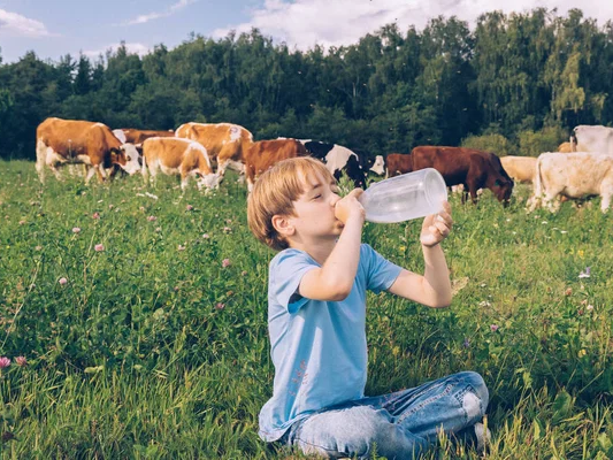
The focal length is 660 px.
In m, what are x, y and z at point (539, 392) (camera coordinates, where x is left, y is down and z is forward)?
(-0.99, 0.69, 2.79)

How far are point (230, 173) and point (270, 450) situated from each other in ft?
50.5

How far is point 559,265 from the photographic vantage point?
5.82m

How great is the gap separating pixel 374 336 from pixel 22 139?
3125 centimetres

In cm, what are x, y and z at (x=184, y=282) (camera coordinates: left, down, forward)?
(65, 28, 353)

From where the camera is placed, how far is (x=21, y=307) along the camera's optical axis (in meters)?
2.89

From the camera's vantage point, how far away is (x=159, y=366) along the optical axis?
2991 mm

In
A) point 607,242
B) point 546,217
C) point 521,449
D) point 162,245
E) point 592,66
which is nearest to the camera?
point 521,449

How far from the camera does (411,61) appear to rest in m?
50.4

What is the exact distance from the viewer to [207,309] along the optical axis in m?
3.30

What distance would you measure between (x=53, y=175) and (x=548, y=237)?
10190 millimetres

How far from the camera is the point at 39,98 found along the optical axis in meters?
33.0

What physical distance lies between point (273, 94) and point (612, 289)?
141ft

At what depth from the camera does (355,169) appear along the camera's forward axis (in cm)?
1427

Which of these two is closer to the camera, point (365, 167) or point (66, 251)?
point (66, 251)

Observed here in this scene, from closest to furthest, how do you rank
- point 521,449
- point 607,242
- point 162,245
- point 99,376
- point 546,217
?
point 521,449, point 99,376, point 162,245, point 607,242, point 546,217

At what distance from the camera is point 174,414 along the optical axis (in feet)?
8.49

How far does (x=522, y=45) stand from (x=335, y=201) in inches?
1851

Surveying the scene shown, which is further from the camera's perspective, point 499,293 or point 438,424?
point 499,293

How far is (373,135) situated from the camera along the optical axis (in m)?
41.4

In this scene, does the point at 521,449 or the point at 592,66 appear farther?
the point at 592,66

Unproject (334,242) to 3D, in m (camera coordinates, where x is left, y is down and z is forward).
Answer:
(-0.10, 0.05, 2.47)

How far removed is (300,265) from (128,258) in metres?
1.60
